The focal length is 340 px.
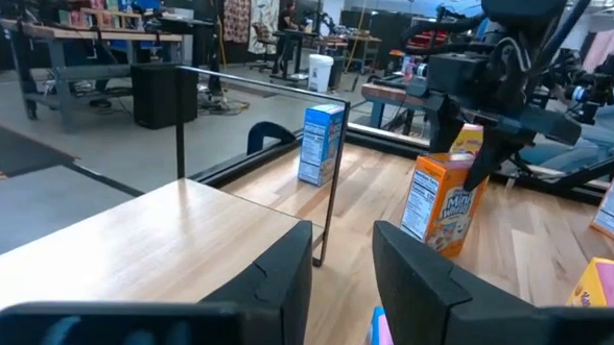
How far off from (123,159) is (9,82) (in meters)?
2.733

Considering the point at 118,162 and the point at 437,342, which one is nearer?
the point at 437,342

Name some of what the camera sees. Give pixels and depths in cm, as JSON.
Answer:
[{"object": "shelf", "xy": [168, 228], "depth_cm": 32.4}]

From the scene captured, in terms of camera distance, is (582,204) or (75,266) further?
(582,204)

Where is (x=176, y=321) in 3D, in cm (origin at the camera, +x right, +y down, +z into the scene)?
(-1.3, 1.5, 3.5)

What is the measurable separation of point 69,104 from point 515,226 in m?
3.792

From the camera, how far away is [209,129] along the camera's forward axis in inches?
143.45

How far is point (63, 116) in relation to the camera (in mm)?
3198

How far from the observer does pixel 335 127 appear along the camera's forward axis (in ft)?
1.766

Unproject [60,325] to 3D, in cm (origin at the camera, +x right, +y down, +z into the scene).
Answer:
(-2.6, 1.6, 3.5)

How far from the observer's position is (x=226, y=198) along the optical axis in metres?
0.393

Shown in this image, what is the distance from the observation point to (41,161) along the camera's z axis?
249.7 centimetres

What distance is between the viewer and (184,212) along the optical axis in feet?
1.160

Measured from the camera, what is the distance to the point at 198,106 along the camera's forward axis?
165.00 inches

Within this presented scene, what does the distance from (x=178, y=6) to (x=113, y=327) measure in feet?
16.030

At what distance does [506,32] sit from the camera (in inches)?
12.69

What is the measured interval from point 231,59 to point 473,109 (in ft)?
15.978

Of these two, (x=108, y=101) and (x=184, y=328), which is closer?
(x=184, y=328)
